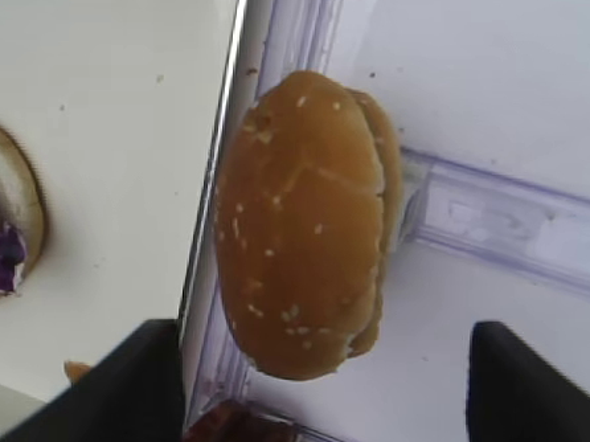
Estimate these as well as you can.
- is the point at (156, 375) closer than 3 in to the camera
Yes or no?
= No.
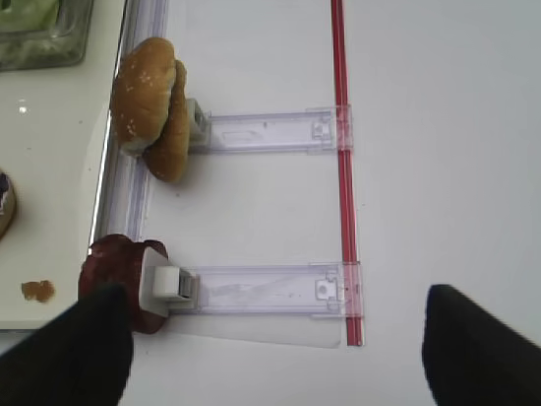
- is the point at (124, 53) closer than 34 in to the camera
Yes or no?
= Yes.
